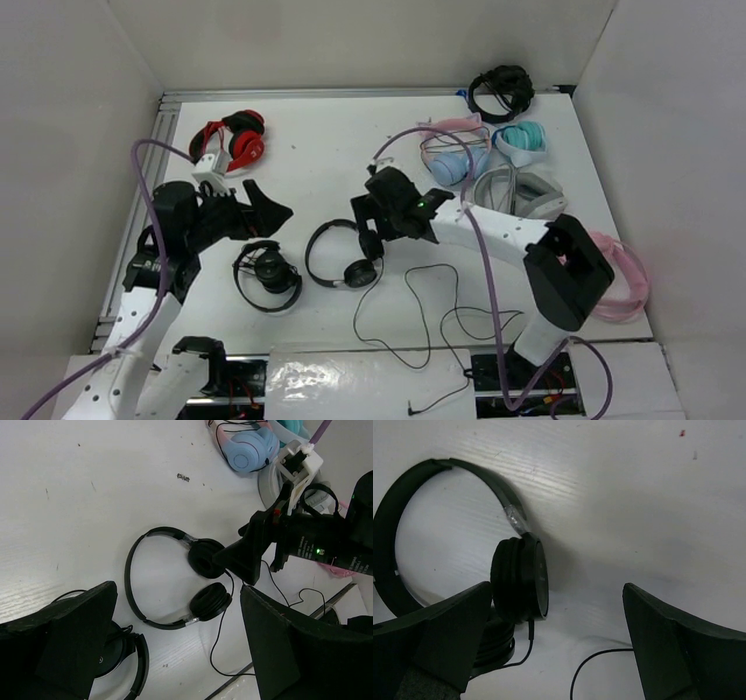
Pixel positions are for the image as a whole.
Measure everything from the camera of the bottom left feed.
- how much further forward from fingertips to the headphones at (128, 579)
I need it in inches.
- 4 in.
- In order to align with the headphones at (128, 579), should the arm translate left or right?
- Left.
